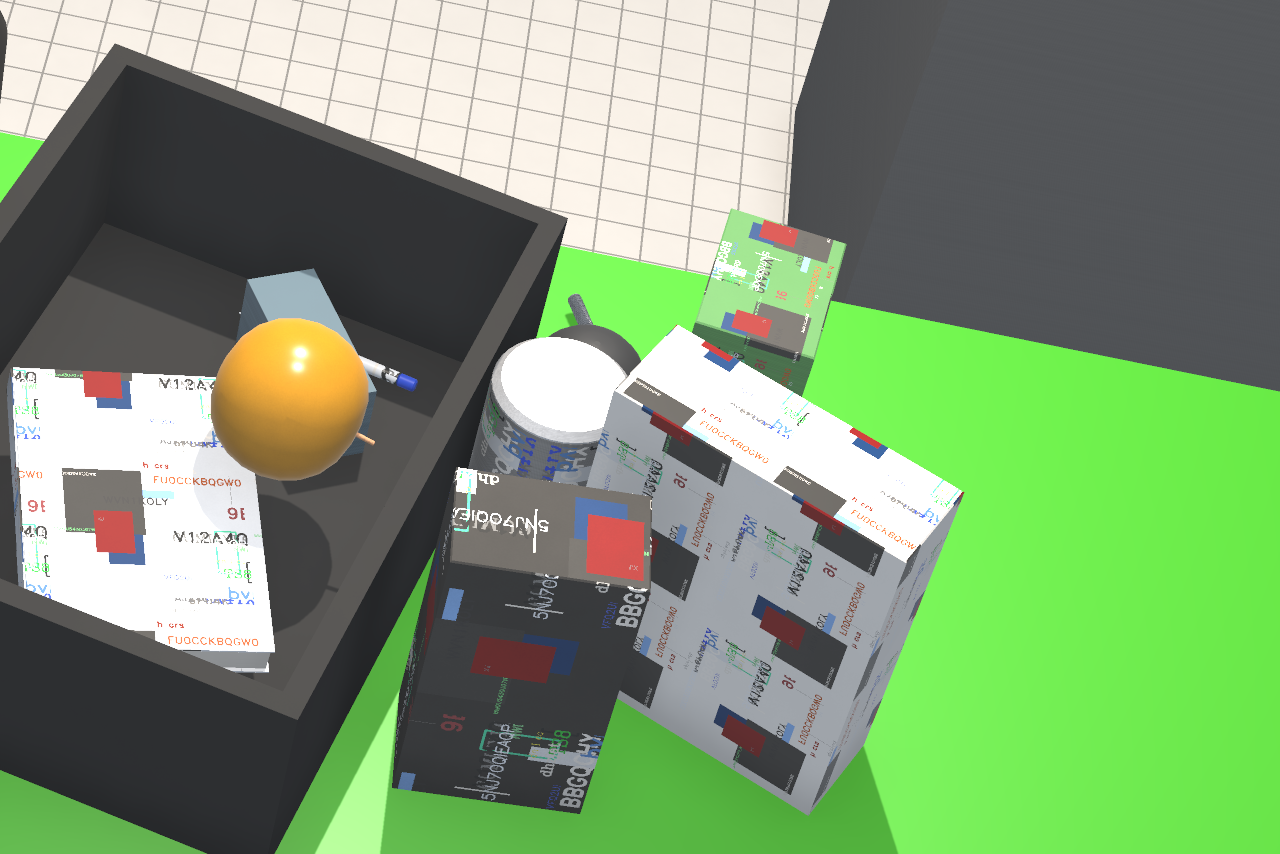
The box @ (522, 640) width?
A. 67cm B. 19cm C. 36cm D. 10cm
D

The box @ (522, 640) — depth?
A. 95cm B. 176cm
B

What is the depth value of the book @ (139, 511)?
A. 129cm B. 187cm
B

